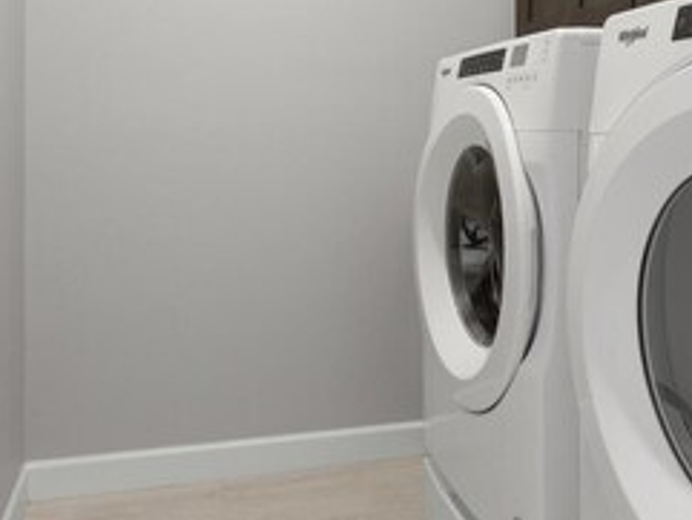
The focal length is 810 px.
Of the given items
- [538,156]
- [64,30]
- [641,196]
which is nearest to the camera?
[641,196]

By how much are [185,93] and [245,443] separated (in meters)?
1.01

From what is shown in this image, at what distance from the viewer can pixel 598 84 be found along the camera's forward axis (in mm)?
987

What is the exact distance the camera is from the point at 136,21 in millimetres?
2234

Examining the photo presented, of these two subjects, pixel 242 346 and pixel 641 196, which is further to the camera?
pixel 242 346

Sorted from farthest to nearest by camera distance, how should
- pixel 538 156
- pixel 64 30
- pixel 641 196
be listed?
pixel 64 30 → pixel 538 156 → pixel 641 196

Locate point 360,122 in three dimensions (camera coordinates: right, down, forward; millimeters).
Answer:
(52, -420, 2400)

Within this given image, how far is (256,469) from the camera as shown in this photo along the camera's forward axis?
7.94ft

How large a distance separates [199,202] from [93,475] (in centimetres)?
79

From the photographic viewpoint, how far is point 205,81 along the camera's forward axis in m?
2.30

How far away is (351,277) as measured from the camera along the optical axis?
8.02 ft

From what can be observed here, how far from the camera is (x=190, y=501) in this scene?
7.49ft

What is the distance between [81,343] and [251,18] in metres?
1.01

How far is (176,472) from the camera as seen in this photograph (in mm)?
2384

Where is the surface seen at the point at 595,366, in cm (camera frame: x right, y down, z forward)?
(29, 12, 92)

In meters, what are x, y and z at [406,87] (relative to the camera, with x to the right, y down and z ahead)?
(0.19, -0.53, 2.41)

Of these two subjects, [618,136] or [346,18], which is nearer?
[618,136]

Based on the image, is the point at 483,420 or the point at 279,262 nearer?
the point at 483,420

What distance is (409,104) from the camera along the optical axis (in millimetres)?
2421

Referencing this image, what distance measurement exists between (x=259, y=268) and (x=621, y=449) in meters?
1.61

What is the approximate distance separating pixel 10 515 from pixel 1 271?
59 centimetres

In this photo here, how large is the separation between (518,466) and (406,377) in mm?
1275

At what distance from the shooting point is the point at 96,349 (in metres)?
2.31
